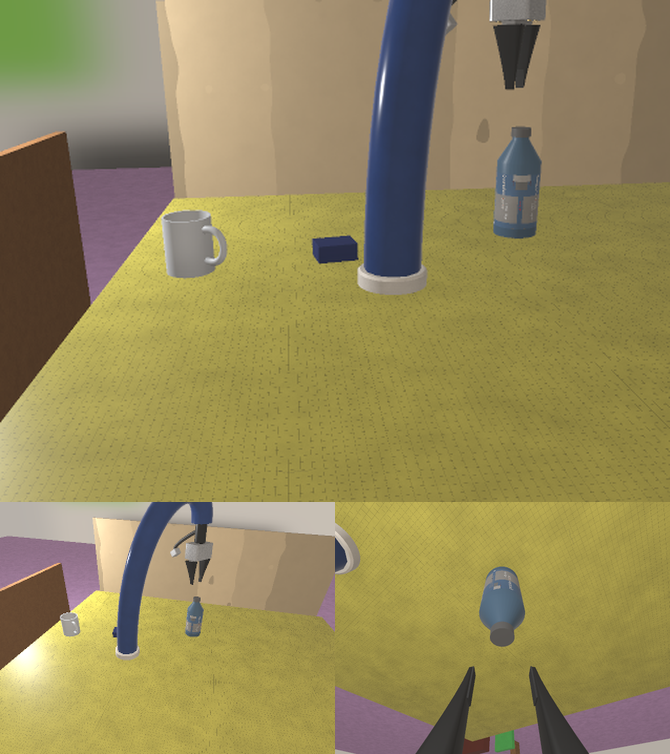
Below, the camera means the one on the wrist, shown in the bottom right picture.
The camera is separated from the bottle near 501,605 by 20.4 cm.
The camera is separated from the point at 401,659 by 46.7 cm.
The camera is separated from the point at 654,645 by 43.6 cm.
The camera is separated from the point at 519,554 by 29.0 cm.
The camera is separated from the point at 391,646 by 43.4 cm.
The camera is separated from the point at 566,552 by 28.8 cm.
